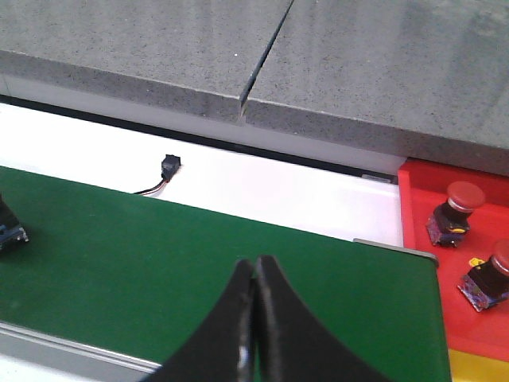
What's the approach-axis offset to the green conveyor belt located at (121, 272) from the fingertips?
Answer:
Still 182 mm.
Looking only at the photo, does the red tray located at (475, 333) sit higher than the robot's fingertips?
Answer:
No.
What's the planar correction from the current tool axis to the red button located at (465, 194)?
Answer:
Aligning the claw with the red button located at (465, 194) in the end effector's frame takes 219 mm to the right and 87 mm down.
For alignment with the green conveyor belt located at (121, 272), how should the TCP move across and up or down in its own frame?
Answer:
Move 113 mm to the left and 115 mm down.
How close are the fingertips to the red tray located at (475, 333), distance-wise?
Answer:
The gap is 361 mm.
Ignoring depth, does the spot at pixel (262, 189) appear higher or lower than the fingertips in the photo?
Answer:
In the photo, the spot at pixel (262, 189) appears higher than the fingertips.
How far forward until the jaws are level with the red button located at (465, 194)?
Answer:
About 287 mm along the axis.
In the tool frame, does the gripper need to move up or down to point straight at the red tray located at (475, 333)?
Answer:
In gripper coordinates, pointing straight at the red tray located at (475, 333) requires the gripper to move down.
